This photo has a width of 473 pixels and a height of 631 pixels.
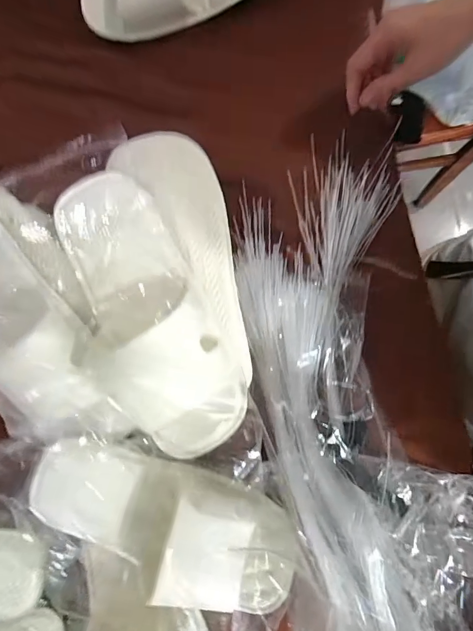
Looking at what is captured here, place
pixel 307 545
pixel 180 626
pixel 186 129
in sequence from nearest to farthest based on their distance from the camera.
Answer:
1. pixel 180 626
2. pixel 307 545
3. pixel 186 129

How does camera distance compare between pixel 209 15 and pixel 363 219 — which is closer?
pixel 363 219

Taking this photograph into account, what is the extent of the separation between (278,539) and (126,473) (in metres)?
0.157

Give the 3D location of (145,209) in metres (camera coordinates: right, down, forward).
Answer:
(-0.085, -0.098, 0.355)

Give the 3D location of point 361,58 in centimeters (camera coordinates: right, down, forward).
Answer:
(12.0, -24.8, 36.9)

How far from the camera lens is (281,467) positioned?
375 mm

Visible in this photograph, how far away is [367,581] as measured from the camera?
34.6cm

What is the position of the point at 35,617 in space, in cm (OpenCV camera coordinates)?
(-18.5, 27.7, 35.1)

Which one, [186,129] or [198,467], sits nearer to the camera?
[198,467]

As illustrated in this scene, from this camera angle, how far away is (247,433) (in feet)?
1.246

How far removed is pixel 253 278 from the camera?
0.415 metres

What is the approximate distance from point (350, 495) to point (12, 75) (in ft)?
2.061

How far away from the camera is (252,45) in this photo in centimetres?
46.7

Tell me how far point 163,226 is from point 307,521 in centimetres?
31.2

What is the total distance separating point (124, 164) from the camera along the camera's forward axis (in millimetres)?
362

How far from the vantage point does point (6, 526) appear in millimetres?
361

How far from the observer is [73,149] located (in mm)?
366

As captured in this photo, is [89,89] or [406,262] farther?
[89,89]

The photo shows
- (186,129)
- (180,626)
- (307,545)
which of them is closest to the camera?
(180,626)

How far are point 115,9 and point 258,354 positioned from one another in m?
0.443

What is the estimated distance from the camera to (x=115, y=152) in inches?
14.38

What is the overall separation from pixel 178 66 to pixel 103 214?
0.800 feet

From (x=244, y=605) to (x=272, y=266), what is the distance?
33.5 centimetres
